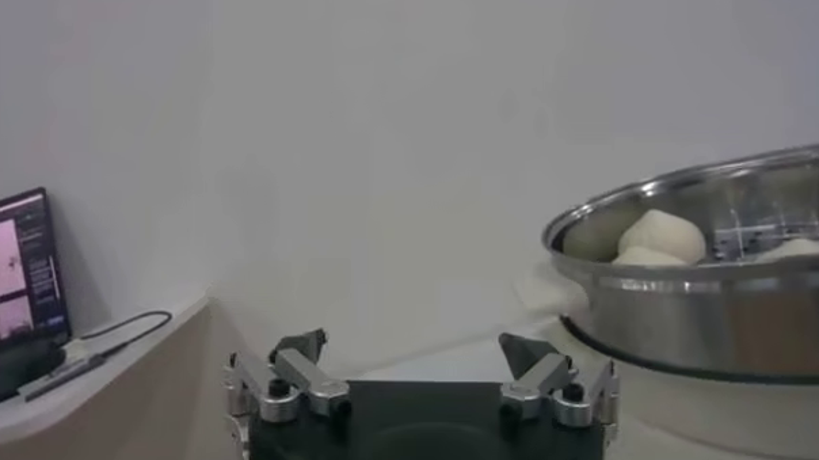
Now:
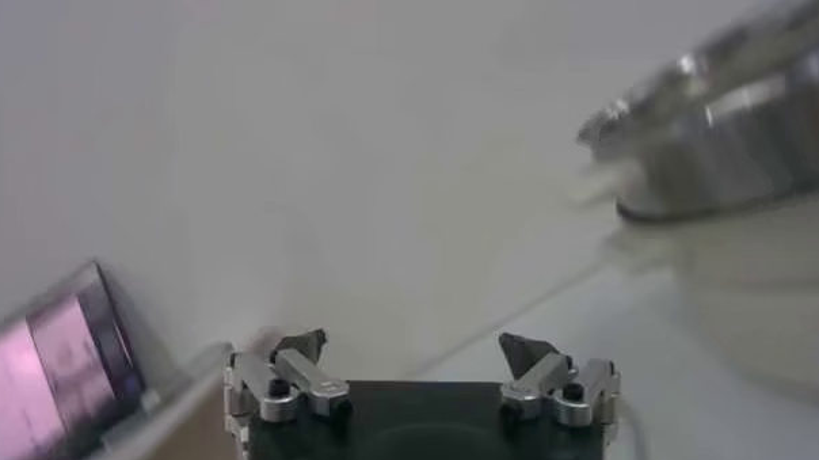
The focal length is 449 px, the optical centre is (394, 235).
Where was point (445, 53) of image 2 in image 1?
[449, 87]
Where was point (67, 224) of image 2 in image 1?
[19, 137]
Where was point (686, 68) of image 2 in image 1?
[649, 194]
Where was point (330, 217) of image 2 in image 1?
[297, 209]
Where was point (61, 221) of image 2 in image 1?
[13, 133]
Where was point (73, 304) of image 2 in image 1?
[8, 222]
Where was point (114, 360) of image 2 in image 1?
[40, 288]
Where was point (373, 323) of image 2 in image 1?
[312, 318]
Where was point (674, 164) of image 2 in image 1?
[611, 308]
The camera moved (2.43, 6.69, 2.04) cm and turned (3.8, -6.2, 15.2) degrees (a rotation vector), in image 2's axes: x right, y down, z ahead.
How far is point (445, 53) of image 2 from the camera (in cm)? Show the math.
In image 1: (449, 87)
Lens distortion: small
Corrected for the turn = (449, 87) rotated by (-3.8, 6.2, -15.2) degrees = (460, 102)
Parallax in y = 102 - 53 = 49 px
Pixels from centre = 102 - 235 = -133 px
Depth = (focal length × move down - pixels from centre × move ahead) / parallax = (449 × 6.69 - (-133) × 2.04) / 49 = (3003.81 - (-271.32)) / 49 = 3275.13 / 49 = 66.8 cm
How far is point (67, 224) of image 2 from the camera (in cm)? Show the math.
In image 1: (19, 137)
Lens distortion: small
Corrected for the turn = (19, 137) rotated by (-3.8, 6.2, -15.2) degrees = (89, 261)
Parallax in y = 261 - 224 = 37 px
Pixels from centre = 261 - 235 = 26 px
Depth = (focal length × move down - pixels from centre × move ahead) / parallax = (449 × 6.69 - 26 × 2.04) / 37 = (3003.81 - 53.04) / 37 = 2950.77 / 37 = 79.8 cm
